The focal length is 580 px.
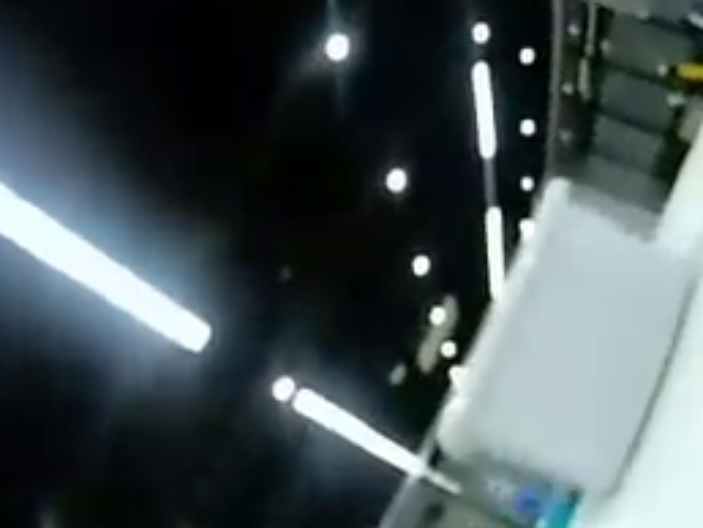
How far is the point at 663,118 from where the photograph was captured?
4.974 m

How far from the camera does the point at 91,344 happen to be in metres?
2.598

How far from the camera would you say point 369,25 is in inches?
142.34

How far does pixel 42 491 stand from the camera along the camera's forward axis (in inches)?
98.24

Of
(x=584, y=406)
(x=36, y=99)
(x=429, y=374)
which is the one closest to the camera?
(x=584, y=406)

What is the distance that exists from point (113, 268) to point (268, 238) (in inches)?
55.09

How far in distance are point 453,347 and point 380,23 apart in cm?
329.3

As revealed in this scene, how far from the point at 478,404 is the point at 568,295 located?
0.187m

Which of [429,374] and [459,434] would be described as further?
[429,374]

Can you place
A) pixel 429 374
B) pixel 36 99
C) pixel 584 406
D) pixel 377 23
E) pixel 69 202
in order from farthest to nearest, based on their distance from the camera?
pixel 429 374 > pixel 377 23 > pixel 69 202 > pixel 36 99 > pixel 584 406

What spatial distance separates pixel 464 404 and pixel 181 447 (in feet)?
10.150

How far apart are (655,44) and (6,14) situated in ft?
16.979

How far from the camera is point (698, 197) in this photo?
0.946 meters

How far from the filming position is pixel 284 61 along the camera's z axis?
3111mm

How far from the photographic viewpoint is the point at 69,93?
211.6cm

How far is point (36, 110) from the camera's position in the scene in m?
2.009

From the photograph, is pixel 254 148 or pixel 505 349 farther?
pixel 254 148

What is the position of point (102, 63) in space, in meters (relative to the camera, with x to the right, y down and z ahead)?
(-1.033, -0.888, 2.196)

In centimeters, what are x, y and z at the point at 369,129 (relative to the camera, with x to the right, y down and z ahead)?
(12.2, -95.9, 401.7)

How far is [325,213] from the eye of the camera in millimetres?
3930

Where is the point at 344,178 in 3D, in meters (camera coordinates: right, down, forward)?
(-0.047, -0.597, 3.978)

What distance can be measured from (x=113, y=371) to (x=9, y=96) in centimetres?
150.6

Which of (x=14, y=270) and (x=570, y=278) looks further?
(x=14, y=270)
